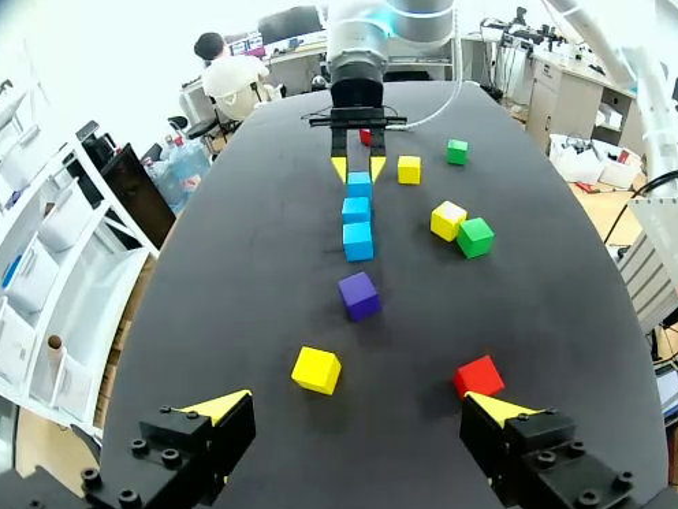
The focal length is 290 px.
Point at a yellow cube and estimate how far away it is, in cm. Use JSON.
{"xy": [317, 367], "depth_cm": 23.1}
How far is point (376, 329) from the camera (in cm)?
27.6
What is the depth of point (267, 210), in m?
0.406
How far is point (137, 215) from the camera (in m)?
1.387
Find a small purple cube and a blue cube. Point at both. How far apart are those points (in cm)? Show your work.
Small purple cube: pixel (360, 294), depth ≈ 26.5 cm
Blue cube: pixel (357, 233), depth ≈ 30.9 cm
Offset in the image plane ≈ 6.6 cm
Depth offset = 30.9 - 26.5 = 4.4 cm
Total distance = sqrt(offset in the image plane^2 + depth offset^2) = sqrt(6.6^2 + 4.4^2) = 7.9 cm
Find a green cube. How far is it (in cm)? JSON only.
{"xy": [475, 237], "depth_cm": 28.5}
